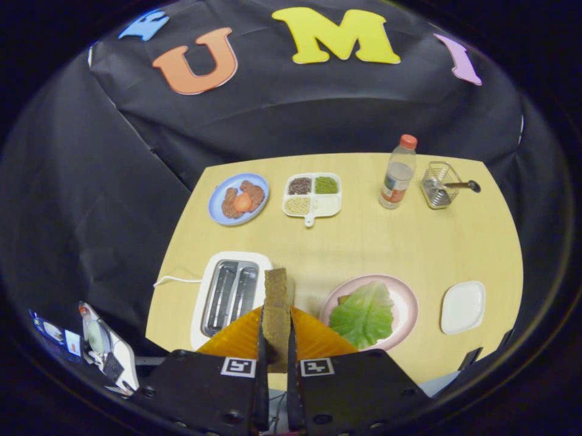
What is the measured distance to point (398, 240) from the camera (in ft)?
1.384

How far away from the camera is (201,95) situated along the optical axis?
506 mm

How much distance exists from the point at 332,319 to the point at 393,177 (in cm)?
36.6

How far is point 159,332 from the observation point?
36.7 centimetres

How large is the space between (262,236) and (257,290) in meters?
0.260

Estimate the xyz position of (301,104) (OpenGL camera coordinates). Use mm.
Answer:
(41, 449, -564)

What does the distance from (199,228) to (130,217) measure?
16.12 inches

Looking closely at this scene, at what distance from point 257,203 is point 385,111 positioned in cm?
58.5

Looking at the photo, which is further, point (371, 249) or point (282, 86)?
point (282, 86)

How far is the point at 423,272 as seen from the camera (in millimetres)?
355

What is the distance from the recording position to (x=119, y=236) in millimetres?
579

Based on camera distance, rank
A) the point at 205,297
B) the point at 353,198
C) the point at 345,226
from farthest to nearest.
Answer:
1. the point at 353,198
2. the point at 345,226
3. the point at 205,297

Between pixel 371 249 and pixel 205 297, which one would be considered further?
pixel 371 249

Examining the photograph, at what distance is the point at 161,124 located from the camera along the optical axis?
58.4 centimetres

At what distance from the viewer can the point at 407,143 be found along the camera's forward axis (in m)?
0.295

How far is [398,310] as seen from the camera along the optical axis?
1.031ft

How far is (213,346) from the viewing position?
0.237ft

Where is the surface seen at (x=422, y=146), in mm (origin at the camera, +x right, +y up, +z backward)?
(563, 350, -637)

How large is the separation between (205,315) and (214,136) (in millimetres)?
729

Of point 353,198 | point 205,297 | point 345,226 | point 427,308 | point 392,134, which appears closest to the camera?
point 205,297

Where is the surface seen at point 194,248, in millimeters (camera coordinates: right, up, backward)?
(-287, -104, -529)

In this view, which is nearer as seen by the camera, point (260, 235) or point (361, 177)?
point (260, 235)

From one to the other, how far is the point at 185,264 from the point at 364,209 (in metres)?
0.534
